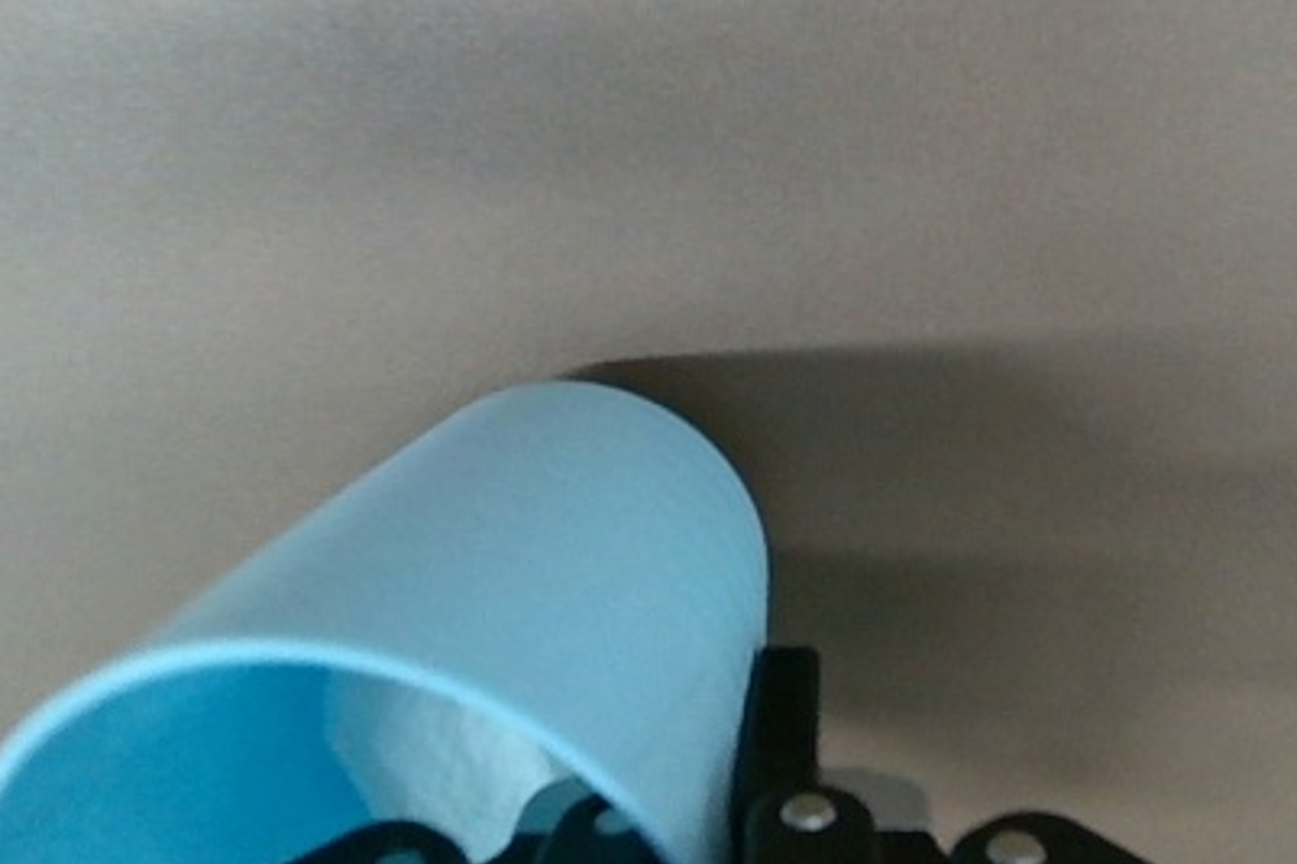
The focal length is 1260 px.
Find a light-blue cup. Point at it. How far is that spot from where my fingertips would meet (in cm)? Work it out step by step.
Where the fingertips would meet: pixel (747, 710), depth ~ 16.4 cm
Light-blue cup: pixel (544, 574), depth ~ 13.1 cm
Forward = object depth - fingertip depth = 13.1 - 16.4 = -3.3 cm
Right of the fingertips ~ -1.9 cm
Down from the fingertips ~ -2.6 cm
Total distance = sqrt(forward**2 + right**2 + down**2) = sqrt((-3.3)**2 + (-1.9)**2 + (-2.6)**2) = 4.6 cm
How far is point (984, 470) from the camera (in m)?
0.194
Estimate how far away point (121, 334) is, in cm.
22.4
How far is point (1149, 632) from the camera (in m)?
0.196
